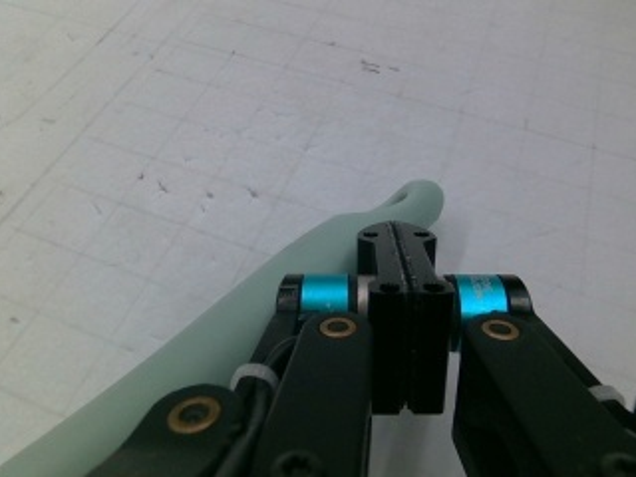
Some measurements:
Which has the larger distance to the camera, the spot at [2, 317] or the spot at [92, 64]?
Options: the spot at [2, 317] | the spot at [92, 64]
the spot at [92, 64]
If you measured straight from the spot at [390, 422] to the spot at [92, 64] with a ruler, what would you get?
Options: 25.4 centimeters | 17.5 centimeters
17.5 centimeters
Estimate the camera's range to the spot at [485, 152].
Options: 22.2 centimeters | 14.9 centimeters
14.9 centimeters
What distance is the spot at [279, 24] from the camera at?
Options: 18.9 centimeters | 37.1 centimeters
18.9 centimeters
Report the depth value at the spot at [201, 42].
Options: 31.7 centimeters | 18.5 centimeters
18.5 centimeters
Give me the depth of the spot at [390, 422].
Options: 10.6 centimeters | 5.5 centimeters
10.6 centimeters
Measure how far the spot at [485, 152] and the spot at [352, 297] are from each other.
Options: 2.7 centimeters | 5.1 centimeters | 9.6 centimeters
9.6 centimeters
